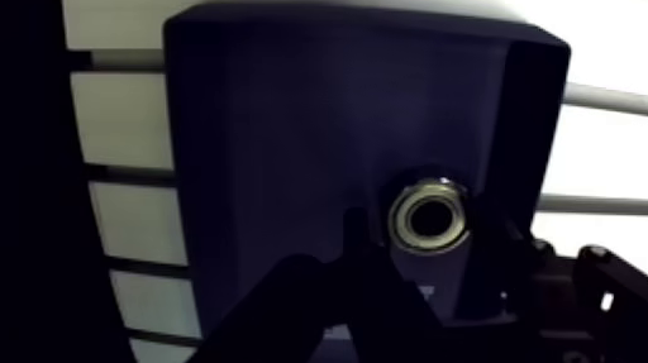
* **distance camera to the spot at pixel [600, 98]:** 7.0 inches
* **the spot at pixel [430, 268] rearward offset from the spot at pixel [418, 39]:** 1.8 inches
* **depth gap the spot at pixel [466, 254] vs the spot at pixel [439, 34]:** 1.7 inches
